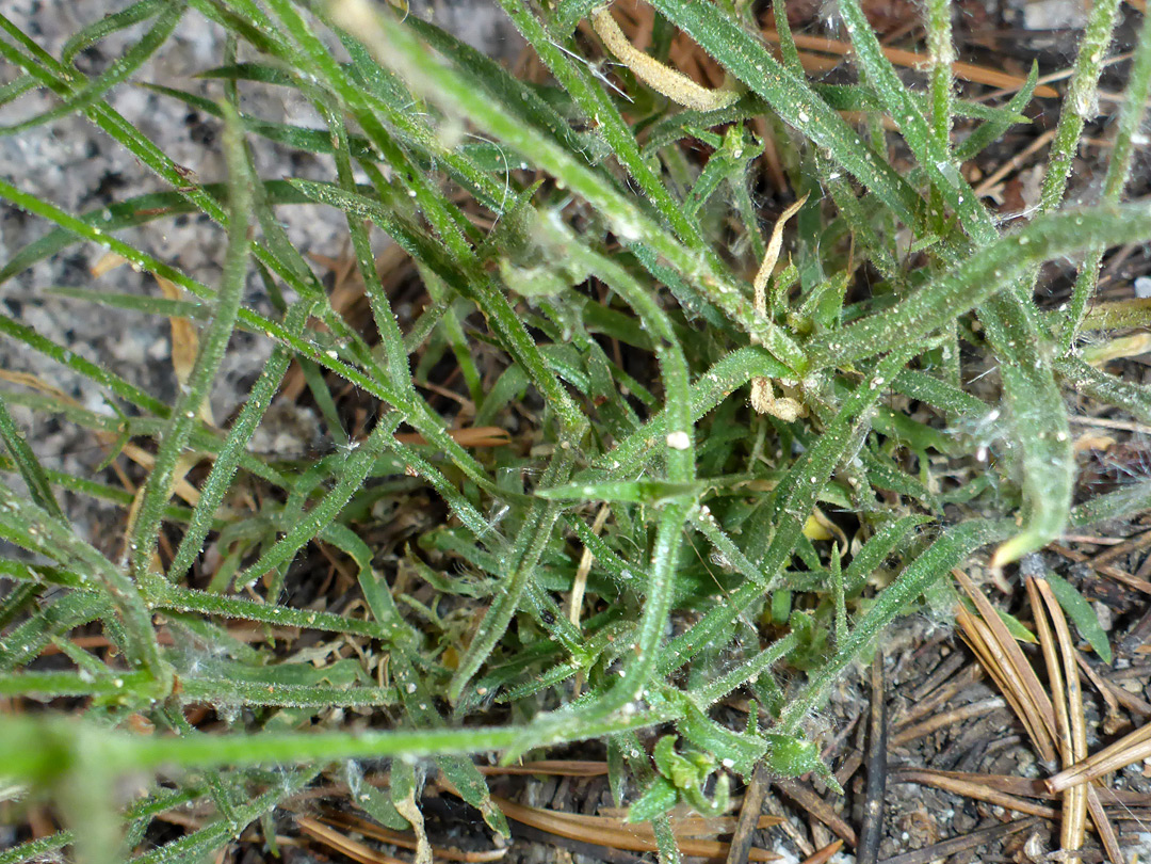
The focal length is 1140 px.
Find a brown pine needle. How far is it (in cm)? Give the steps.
Location: (918, 62)
Endpoints: (763, 32), (1058, 92)
Size in pixels = sqrt((1058 - 763)^2 + (92 - 32)^2) = 301 px
True size ≈ 4.5 cm
Depth = focal length * true size / size in pixels = 1140 * 4.5 / 301 = 17.0 cm
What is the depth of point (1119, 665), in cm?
14.4
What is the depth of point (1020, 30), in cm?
17.3
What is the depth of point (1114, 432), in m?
0.150
